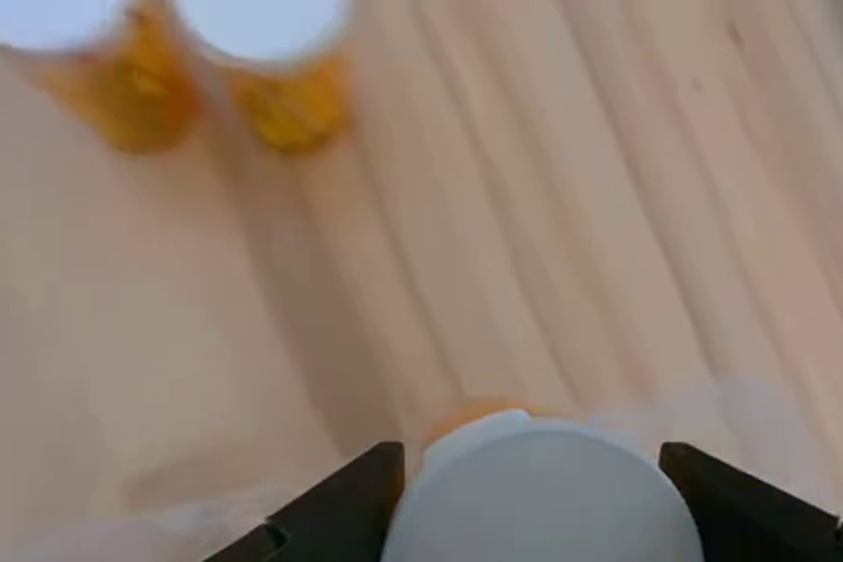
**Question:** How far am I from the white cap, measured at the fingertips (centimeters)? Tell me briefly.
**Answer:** Looks like 2.8 cm.

